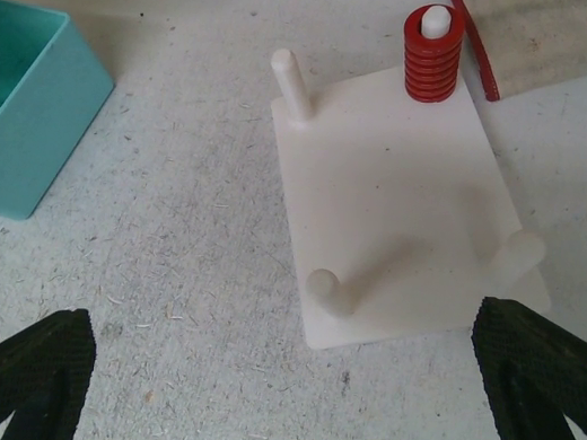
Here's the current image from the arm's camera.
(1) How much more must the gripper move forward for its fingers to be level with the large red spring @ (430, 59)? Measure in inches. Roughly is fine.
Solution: 6 in.
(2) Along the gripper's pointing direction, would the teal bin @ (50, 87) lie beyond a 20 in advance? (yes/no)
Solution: No.
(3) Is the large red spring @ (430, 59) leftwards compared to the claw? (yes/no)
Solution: No.
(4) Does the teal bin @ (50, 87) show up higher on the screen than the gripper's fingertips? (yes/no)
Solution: Yes.
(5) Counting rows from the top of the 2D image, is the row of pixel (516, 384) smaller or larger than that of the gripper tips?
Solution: Larger.
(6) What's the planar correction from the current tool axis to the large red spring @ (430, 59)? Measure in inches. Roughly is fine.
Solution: 3 in to the right, then 1 in up.
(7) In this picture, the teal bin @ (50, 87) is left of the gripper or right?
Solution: Left.
